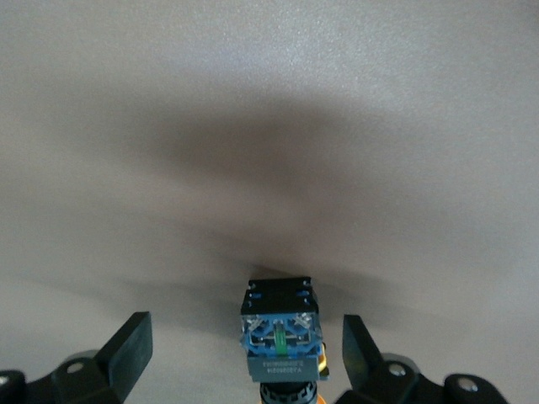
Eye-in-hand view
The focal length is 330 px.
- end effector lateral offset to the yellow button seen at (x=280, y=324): 1.5 cm to the right
